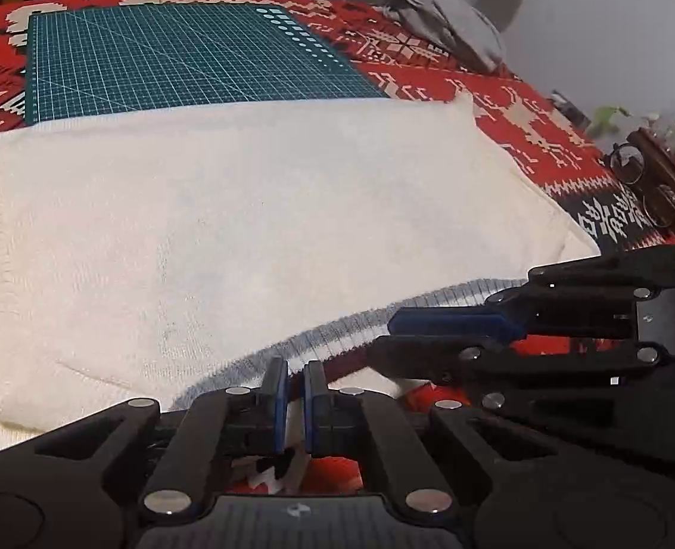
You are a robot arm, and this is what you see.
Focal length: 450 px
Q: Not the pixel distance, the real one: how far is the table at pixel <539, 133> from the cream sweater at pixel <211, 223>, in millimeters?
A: 421 mm
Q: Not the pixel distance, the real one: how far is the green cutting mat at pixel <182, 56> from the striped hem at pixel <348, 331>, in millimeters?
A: 282 mm
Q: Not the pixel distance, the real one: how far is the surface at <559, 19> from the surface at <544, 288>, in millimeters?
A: 1488 mm
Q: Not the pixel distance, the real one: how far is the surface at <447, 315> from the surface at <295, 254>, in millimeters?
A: 76 mm
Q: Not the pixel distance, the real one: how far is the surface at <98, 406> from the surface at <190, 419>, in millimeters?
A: 70 mm
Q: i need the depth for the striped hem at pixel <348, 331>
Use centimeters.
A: 18.8 cm
